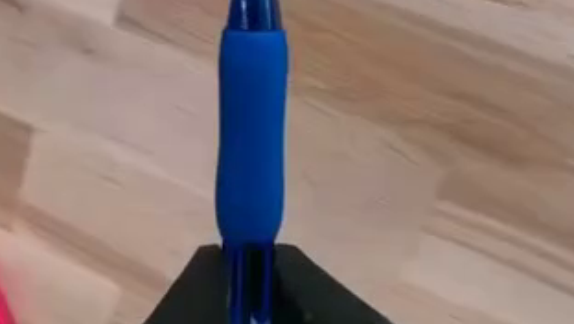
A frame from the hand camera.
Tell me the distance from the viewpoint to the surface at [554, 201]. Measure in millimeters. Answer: 187 millimeters
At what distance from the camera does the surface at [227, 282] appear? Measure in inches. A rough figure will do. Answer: 3 inches
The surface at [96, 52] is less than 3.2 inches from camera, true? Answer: no
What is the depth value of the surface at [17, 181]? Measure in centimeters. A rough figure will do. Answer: 21 centimeters
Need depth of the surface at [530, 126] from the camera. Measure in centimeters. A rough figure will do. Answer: 18 centimeters
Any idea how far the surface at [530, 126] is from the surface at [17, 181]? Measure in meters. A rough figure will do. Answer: 0.17 meters
